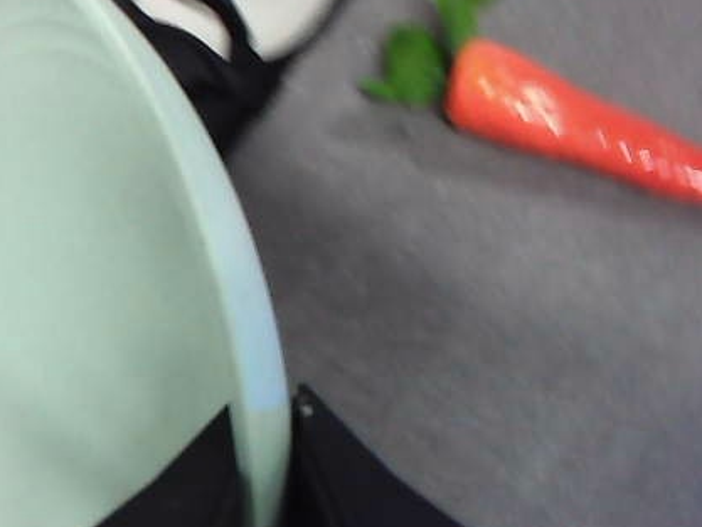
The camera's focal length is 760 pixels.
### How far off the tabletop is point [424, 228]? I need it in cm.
0.0

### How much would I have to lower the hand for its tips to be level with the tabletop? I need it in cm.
22.9

